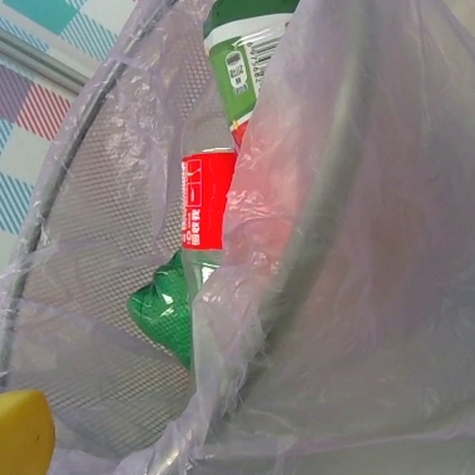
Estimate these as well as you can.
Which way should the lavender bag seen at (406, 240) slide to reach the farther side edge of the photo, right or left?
left
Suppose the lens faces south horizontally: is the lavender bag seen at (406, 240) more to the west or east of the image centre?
west
